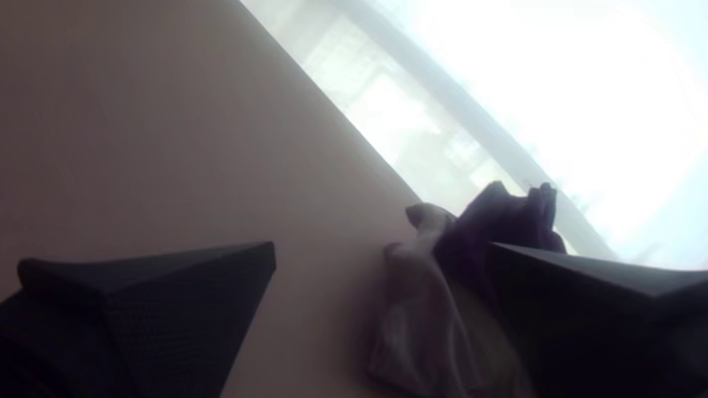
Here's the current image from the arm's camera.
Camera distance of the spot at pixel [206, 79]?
381 mm
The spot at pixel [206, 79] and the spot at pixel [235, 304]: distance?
377 mm
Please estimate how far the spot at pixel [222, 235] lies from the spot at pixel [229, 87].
243 mm
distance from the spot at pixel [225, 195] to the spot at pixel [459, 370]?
241 mm
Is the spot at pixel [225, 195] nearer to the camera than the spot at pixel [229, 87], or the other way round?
The spot at pixel [225, 195]
